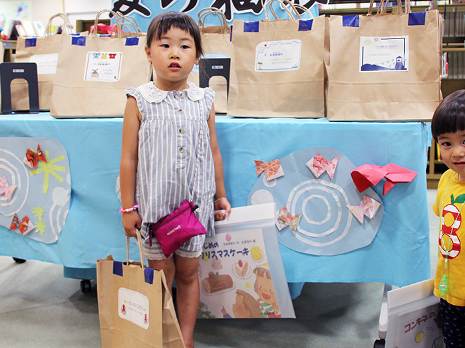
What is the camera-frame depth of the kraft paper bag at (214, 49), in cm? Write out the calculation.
Edge pixels: (225, 17), (215, 112)
Physical span across the line of sight ~ 35.9 cm
Span in the image = sqrt((225 - 215)**2 + (112 - 17)**2) = 96 px
Focal length ~ 480 px
Distance from the camera = focal length * physical span / span in the image = 480 * 35.9 / 96 = 179.5 cm
